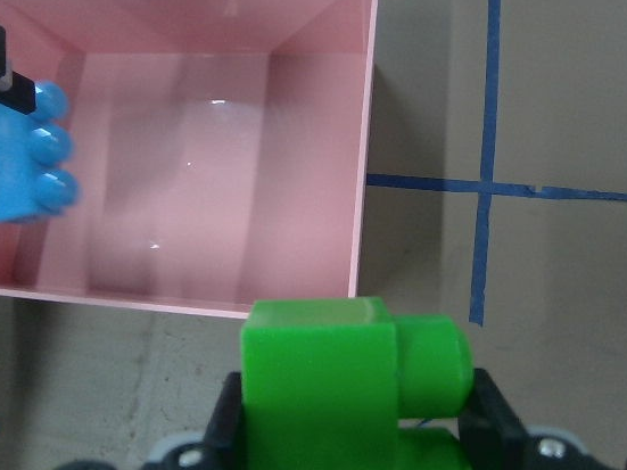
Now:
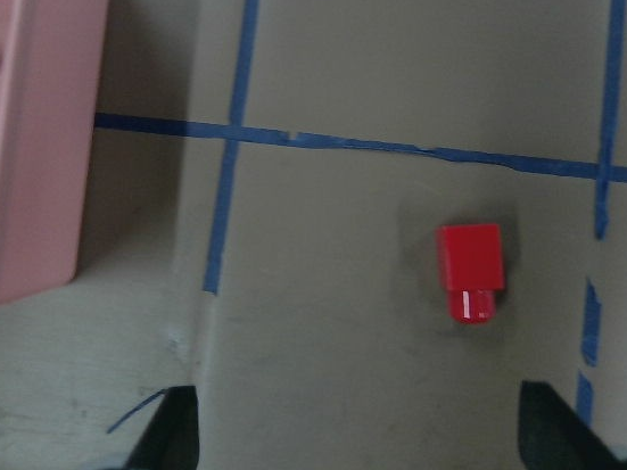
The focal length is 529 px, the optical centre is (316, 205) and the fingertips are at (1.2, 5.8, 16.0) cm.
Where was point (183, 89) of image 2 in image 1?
[439, 153]
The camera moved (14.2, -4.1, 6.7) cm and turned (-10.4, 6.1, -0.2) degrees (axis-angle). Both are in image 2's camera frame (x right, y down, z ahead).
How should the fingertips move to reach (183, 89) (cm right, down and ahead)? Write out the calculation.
Same point in image 1: (439, 153)
Lens distortion: small
Corrected for the turn = (439, 153) rotated by (10.4, -6.1, 0.2) degrees = (384, 55)
Parallax in x = 384 - 183 = 201 px
Pixels from centre = 384 - 316 = 68 px
Depth = (focal length * move right - pixels from centre * move ahead) / parallax = (529 * 14.2 - 68 * 6.7) / 201 = (7511.8 - 455.6) / 201 = 7056.2 / 201 = 35.1 cm
Right of the camera = (x - centre x) * depth / focal length = (183 - 316) * 35.1 / 529 = -8.8 cm
Down from the camera = (y - centre y) * depth / focal length = (89 - 205) * 35.1 / 529 = -7.7 cm
From the fingertips = (right, down, depth) - fingertips = (-8.8, -7.7, 35.1) - (1.2, 5.8, 16.0) = (-10.0, -13.5, 19.1) cm
Between the fingers? no
